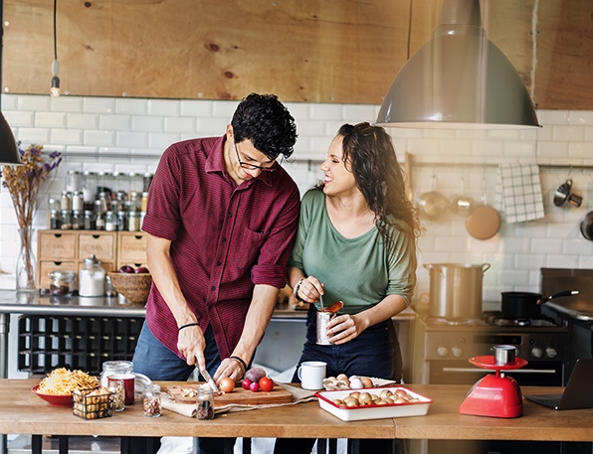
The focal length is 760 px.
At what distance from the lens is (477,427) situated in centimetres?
213

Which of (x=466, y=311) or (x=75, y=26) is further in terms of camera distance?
(x=75, y=26)

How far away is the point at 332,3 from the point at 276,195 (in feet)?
7.91

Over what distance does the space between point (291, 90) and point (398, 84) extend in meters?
2.80

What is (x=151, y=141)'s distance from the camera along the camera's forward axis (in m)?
4.88

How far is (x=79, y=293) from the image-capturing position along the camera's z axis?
15.1 ft

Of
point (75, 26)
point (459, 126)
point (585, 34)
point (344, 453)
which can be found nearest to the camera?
point (459, 126)

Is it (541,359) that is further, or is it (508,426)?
(541,359)

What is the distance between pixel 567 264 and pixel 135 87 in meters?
3.01

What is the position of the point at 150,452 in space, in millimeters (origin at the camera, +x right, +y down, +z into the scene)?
(-456, 706, 2366)

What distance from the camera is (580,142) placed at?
4.87m

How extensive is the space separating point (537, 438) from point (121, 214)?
10.7 feet

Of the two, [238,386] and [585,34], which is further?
[238,386]

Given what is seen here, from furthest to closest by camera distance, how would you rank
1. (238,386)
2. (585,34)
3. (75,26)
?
(75,26)
(238,386)
(585,34)

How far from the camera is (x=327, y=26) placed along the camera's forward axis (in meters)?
4.84

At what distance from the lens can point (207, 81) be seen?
16.0ft

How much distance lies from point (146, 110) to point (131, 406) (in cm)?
290

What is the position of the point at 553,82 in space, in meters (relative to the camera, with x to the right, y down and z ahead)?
(1.62, -0.91, 4.76)

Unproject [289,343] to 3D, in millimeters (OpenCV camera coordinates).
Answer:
(-47, 731, 4744)

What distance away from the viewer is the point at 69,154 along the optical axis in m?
4.87

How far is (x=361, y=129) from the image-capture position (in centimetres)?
280

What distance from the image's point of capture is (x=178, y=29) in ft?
15.9

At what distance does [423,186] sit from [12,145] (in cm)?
263
